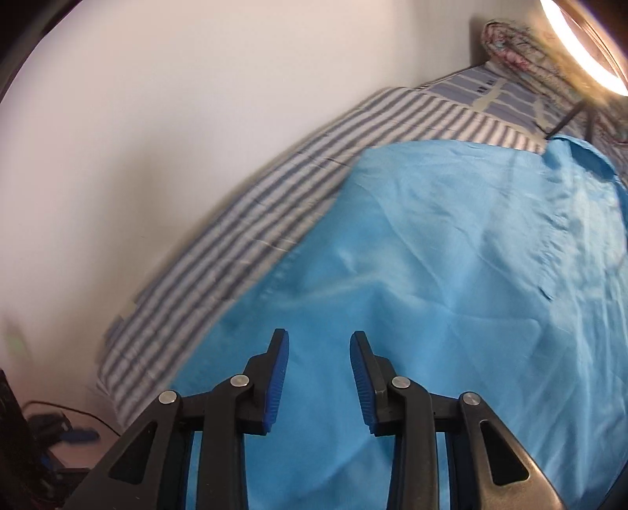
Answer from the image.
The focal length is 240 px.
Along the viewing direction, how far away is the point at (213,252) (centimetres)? 31.2 cm
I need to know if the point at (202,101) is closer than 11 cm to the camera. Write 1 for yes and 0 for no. 0
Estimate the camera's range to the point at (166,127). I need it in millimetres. 212 mm
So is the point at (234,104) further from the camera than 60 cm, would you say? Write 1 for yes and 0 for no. 0
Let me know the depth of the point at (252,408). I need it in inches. 2.8 in
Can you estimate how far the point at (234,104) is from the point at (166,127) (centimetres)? 9.6 cm
